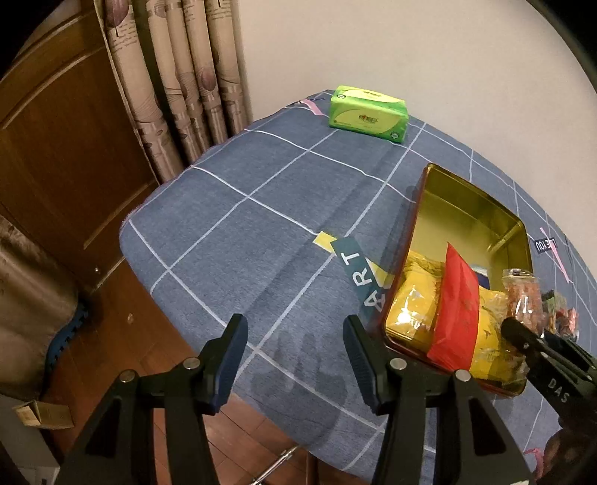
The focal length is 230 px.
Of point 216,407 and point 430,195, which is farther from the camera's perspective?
point 430,195

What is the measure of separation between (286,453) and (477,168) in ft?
2.85

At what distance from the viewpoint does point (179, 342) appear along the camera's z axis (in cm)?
66.9

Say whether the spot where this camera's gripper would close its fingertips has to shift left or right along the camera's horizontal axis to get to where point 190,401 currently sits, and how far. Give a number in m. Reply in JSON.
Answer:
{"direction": "left", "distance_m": 0.032}

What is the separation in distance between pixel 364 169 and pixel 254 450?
2.528 ft

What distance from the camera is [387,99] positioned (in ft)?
1.03

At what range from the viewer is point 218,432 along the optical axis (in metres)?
0.53

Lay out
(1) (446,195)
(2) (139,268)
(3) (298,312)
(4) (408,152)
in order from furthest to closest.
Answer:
1. (4) (408,152)
2. (1) (446,195)
3. (2) (139,268)
4. (3) (298,312)

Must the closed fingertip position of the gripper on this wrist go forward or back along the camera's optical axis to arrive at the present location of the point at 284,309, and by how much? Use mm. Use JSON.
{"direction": "forward", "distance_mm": 67}

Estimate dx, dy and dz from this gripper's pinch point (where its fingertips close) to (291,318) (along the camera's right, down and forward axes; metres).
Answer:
(-0.003, 0.018, 0.063)

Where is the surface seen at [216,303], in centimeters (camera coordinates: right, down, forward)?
(-7.2, 4.3, 20.2)

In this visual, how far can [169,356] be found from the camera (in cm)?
64.3

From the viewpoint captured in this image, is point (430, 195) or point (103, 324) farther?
point (103, 324)

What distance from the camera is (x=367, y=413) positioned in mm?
150

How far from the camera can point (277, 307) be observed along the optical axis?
0.653 ft

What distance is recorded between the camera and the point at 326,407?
155mm

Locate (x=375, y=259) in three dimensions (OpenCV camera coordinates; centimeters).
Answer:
(8.2, 0.2, 22.4)

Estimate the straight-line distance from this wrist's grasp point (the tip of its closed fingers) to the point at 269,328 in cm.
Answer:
6.7

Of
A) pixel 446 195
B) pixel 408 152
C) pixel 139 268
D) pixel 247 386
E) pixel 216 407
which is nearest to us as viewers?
pixel 216 407

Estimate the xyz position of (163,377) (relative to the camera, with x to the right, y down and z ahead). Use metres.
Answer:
(-0.049, 0.045, 0.068)

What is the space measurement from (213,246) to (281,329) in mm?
114

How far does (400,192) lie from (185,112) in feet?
2.20

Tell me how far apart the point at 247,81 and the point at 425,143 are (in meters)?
0.65

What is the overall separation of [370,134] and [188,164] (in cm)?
63.4

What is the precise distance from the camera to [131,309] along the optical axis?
2.341 ft

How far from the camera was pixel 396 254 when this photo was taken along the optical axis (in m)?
0.23

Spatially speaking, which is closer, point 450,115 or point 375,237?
point 375,237
